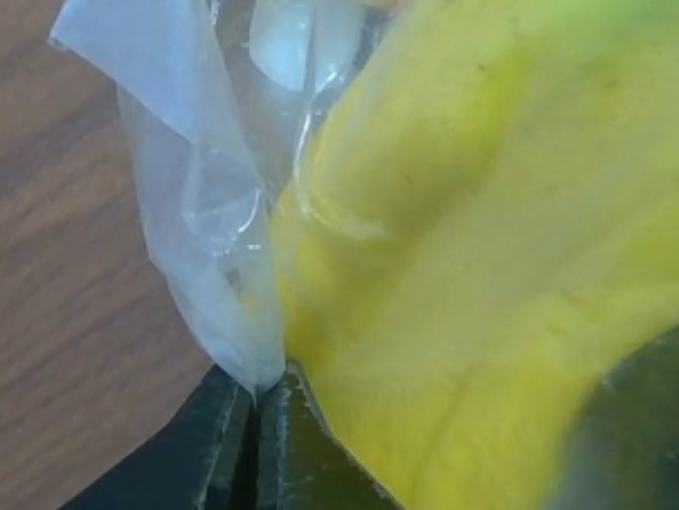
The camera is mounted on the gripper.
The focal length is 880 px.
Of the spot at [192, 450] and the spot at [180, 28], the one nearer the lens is the spot at [192, 450].
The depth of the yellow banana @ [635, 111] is 176 mm.
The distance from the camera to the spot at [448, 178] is 177 mm.
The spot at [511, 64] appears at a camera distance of 174 mm.
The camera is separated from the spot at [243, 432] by 112 mm.
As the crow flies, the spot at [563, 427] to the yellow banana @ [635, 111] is 70 mm.
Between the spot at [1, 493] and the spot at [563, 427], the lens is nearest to the spot at [563, 427].
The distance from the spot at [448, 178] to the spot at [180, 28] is 67 mm.
